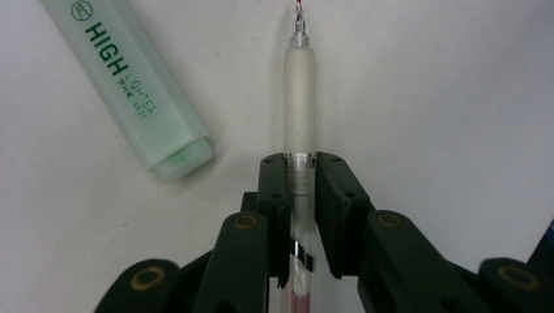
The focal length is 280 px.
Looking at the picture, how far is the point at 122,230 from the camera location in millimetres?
110

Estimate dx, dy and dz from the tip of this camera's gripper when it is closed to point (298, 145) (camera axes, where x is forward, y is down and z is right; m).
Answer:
(-0.024, -0.011, -0.003)

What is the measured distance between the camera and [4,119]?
0.108 m

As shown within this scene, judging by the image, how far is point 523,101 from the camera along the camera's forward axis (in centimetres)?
11.9

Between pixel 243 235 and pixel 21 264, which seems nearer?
pixel 243 235

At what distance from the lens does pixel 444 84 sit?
118 millimetres

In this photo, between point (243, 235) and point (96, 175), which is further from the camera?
point (96, 175)

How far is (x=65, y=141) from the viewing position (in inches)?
4.30

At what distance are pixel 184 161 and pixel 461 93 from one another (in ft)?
0.376

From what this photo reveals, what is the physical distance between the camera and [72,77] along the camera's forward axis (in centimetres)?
11.0

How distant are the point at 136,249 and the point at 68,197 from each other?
1.30 inches

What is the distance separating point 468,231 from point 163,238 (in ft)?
0.405

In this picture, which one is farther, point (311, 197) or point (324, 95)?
point (324, 95)

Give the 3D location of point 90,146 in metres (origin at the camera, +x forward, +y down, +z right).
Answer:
(0.110, -0.004, -0.073)

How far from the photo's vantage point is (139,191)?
11.0 centimetres

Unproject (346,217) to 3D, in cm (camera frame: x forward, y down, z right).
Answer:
(7.1, 1.5, 1.7)

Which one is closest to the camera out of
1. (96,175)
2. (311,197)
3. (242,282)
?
(242,282)

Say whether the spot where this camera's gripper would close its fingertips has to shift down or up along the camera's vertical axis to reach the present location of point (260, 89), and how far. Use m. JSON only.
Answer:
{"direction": "up", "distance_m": 0.034}

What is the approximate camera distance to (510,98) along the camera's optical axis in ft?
0.390

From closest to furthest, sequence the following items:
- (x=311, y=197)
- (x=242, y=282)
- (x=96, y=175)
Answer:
(x=242, y=282), (x=311, y=197), (x=96, y=175)

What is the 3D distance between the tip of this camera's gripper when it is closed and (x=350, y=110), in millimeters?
33

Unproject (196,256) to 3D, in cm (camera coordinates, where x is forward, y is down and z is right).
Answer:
(11.1, 3.9, -3.1)

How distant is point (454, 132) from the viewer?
0.117 metres

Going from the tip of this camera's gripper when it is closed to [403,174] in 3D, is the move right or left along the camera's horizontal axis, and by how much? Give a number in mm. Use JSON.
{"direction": "right", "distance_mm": 42}

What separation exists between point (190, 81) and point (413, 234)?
94 millimetres

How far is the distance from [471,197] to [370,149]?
0.154ft

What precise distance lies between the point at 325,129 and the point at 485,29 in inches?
3.20
